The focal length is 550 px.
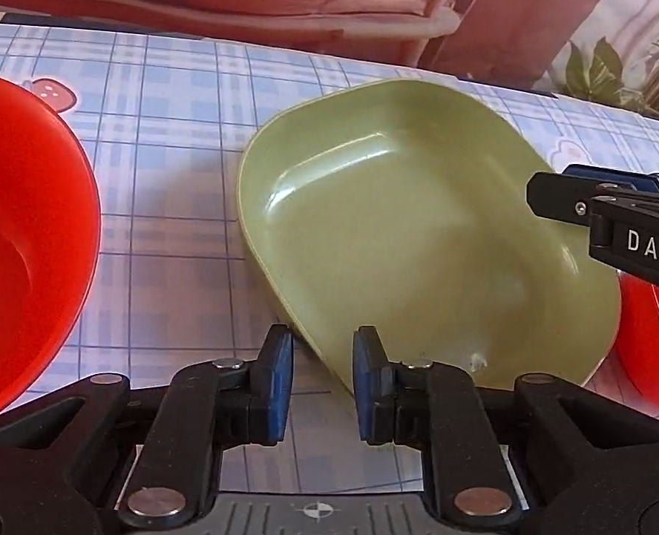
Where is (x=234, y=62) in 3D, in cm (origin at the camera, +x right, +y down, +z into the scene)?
(-4.7, -10.1, 25.9)

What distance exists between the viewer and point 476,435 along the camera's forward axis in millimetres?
78

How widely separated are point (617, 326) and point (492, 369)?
57 millimetres

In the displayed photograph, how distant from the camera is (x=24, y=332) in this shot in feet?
0.510

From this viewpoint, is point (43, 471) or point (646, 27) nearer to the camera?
point (43, 471)

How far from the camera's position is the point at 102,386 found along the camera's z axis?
0.090 metres

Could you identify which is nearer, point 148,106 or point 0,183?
point 0,183

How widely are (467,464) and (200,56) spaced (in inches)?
9.41

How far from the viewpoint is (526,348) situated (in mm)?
212

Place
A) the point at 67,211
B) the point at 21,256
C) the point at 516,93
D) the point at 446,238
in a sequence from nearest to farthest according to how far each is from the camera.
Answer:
the point at 67,211 → the point at 21,256 → the point at 446,238 → the point at 516,93

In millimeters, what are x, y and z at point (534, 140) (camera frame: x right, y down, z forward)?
(120, -72, 302)

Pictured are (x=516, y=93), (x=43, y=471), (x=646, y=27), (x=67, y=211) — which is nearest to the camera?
(x=43, y=471)

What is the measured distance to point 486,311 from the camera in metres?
0.222

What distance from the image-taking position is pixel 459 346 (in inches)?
8.16

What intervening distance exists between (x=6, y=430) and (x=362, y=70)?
263 mm

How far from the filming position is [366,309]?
0.203 m

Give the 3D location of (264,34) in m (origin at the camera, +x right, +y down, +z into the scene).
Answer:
(-0.046, -0.165, 0.369)

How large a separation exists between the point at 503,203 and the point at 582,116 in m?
0.151

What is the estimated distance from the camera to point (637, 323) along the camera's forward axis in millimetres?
211

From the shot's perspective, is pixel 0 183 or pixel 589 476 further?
pixel 0 183

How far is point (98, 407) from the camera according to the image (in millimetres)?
83

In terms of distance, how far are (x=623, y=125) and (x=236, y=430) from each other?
0.367 meters

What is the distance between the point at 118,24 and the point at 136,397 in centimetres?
32.5
